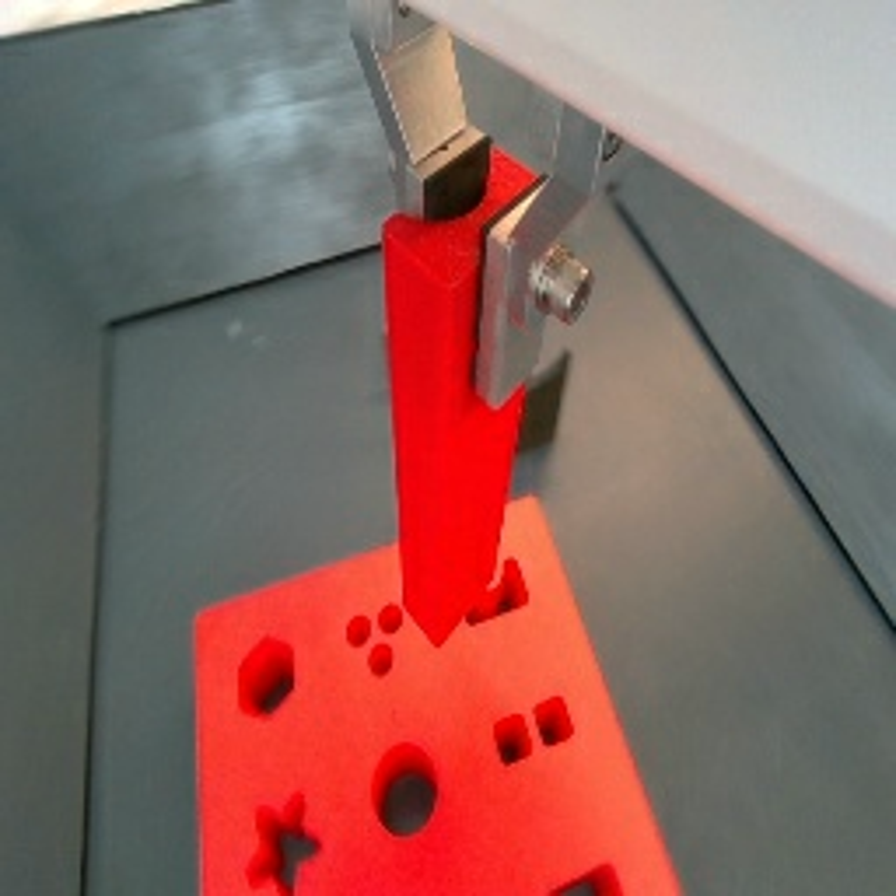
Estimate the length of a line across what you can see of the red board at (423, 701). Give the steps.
Real size: about 23.2 cm
Edge pixels: (201, 706), (607, 697)
Size in pixels = sqrt((607 - 201)^2 + (706 - 697)^2) = 406 px
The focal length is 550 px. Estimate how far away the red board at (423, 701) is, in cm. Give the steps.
Depth = focal length * real size / size in pixels = 550 * 23.2 / 406 = 31.4 cm
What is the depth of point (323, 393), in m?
0.485
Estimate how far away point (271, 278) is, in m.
0.555
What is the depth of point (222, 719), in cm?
30.9
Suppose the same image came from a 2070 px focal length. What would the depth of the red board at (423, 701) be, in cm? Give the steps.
Depth = focal length * real size / size in pixels = 2070 * 23.2 / 406 = 118.3 cm
